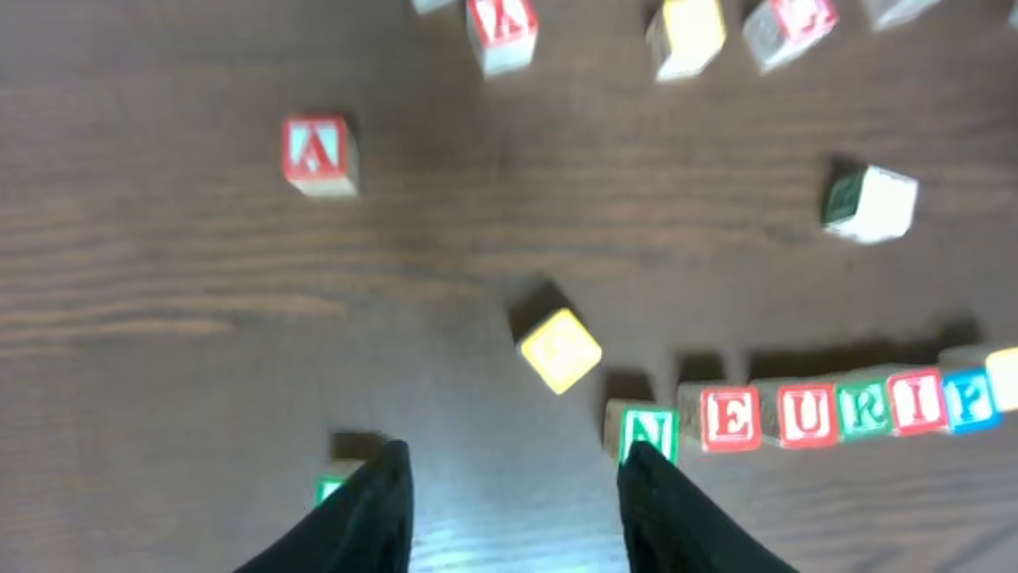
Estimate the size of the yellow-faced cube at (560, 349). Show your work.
Actual size ≈ 3.2 cm
Endpoints: (540, 325), (582, 375)
Size in the image = √((582 − 540)² + (375 − 325)²) = 65 px
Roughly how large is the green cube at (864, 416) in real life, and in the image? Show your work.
Actual size ≈ 2.8 cm
Endpoints: (860, 383), (868, 438)
Size in the image = √((868 − 860)² + (438 − 383)²) = 56 px
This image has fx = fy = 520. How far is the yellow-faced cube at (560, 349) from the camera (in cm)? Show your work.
Depth = focal length × actual size / size in the image = 520 × 3.2 / 65 = 25.6 cm
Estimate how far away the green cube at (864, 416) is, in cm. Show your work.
Depth = focal length × actual size / size in the image = 520 × 2.8 / 56 = 26.0 cm
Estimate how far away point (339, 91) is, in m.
0.287
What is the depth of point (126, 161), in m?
0.273
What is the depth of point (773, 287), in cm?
29.8
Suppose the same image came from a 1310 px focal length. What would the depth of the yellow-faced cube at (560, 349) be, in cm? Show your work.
Depth = focal length × actual size / size in the image = 1310 × 3.2 / 65 = 64.5 cm
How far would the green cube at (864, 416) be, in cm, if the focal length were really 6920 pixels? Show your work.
Depth = focal length × actual size / size in the image = 6920 × 2.8 / 56 = 346.0 cm
